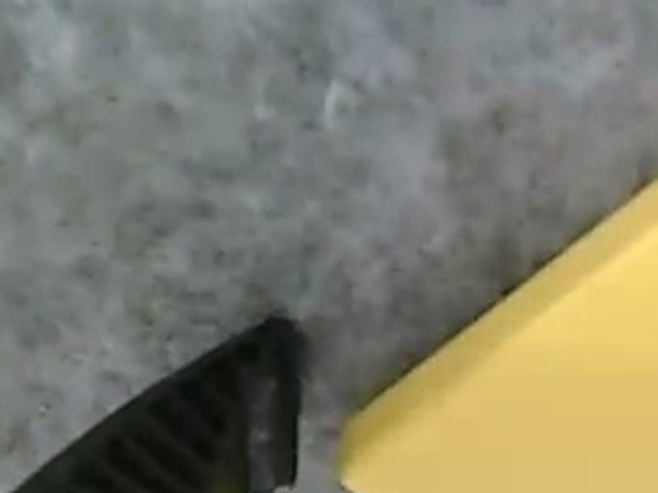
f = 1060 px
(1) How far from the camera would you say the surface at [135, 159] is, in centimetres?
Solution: The camera is 11.2 cm from the surface at [135, 159].
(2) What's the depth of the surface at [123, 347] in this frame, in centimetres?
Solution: Depth: 12.4 cm.
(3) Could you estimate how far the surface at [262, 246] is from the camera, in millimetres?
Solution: Its depth is about 115 mm.
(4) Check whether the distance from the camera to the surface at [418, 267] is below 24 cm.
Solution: yep
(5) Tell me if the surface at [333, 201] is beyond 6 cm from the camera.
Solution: yep
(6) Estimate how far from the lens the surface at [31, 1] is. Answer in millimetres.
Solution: I'd say 106 mm.
